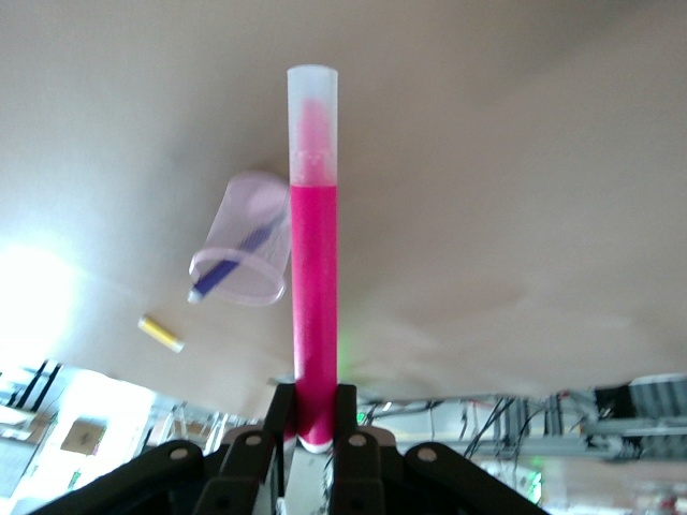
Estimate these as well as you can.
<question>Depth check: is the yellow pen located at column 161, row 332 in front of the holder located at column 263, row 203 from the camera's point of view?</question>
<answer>No</answer>
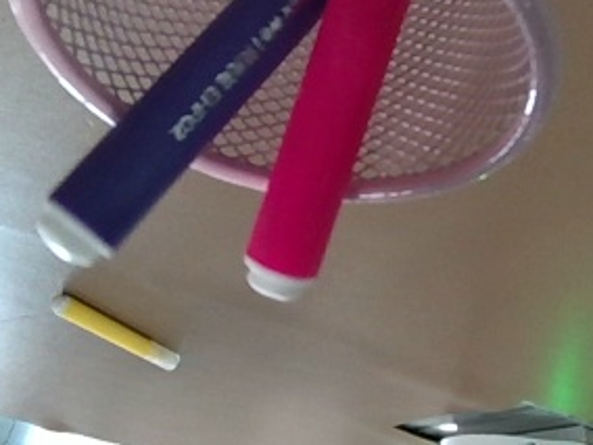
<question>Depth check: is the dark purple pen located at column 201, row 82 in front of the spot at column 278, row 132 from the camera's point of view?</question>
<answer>Yes</answer>
